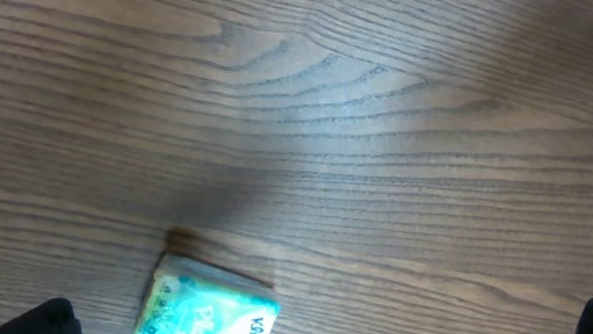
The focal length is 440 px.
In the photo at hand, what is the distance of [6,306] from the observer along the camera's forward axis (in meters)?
0.259

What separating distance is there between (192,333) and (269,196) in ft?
0.298

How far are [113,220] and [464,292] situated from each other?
239 mm

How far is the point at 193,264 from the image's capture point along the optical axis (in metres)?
0.266

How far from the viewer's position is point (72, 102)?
0.249 m

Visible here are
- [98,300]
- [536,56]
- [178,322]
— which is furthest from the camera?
[536,56]

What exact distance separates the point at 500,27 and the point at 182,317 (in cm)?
26.5

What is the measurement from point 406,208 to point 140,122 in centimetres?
17.5

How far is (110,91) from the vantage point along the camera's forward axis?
0.251 metres

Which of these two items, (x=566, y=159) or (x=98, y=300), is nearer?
(x=98, y=300)

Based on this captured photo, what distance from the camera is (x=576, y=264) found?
0.320 metres

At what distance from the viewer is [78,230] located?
0.259m

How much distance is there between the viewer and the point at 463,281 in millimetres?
306

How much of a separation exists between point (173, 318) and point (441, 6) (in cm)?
24.7

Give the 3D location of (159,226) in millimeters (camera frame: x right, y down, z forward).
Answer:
(-83, 36, 266)

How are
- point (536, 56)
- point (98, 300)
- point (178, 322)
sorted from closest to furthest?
1. point (178, 322)
2. point (98, 300)
3. point (536, 56)

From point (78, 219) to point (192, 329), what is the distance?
0.304 ft

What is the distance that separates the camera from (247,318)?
0.832 ft

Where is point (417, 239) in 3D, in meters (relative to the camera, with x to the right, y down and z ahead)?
(0.081, 0.049, 0.296)

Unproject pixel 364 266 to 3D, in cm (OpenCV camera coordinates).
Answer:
(4.5, 6.6, 29.2)

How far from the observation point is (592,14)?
0.960 feet

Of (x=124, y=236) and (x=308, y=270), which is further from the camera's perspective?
(x=308, y=270)

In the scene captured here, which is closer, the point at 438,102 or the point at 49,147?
the point at 49,147
